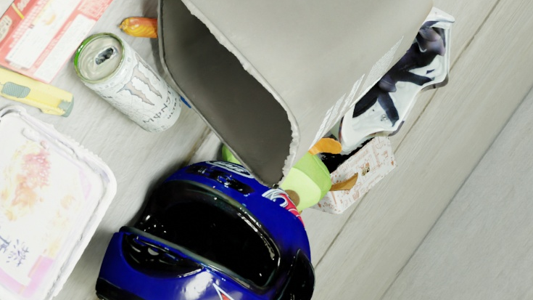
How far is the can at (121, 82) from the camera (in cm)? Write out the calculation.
Edge pixels: (84, 40), (170, 127)
True size ≈ 12.9 cm
Apparent size = √((170 − 84)² + (127 − 40)²) = 122 px
Focal length ≈ 670 px
Depth = focal length × true size / apparent size = 670 × 12.9 / 122 = 70.8 cm
